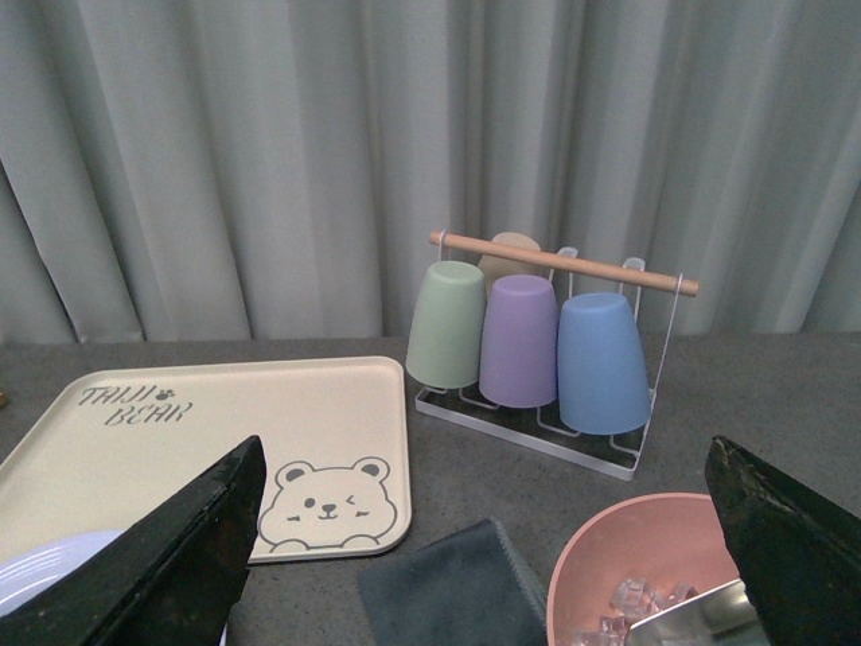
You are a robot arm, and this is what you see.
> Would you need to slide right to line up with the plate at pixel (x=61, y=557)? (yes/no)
no
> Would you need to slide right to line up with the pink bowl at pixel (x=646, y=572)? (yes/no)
yes
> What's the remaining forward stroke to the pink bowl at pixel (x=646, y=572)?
Along the gripper's pointing direction, the pink bowl at pixel (x=646, y=572) lies ahead of the fingertips by 153 millimetres.
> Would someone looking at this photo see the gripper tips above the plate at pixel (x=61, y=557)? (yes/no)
Yes.
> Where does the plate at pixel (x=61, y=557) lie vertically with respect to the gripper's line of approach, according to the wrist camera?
According to the wrist camera, the plate at pixel (x=61, y=557) sits relative to the claw's center line at 269 millimetres down.
